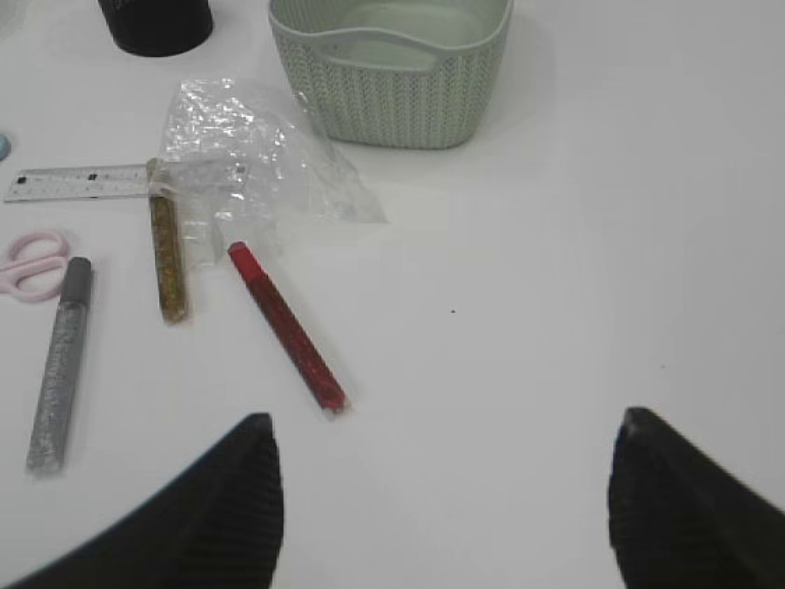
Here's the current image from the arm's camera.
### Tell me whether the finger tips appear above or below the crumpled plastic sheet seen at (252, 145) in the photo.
The finger tips appear below the crumpled plastic sheet seen at (252, 145) in the photo.

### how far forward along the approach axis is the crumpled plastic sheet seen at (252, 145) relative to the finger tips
Looks like 15.1in.

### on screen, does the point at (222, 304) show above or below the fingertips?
In the photo, the point at (222, 304) is above the fingertips.

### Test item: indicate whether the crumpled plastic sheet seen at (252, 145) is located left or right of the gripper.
That's left.

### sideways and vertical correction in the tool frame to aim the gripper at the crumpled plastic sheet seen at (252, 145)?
It's 5.0in to the left and 1.4in down in the gripper's frame.

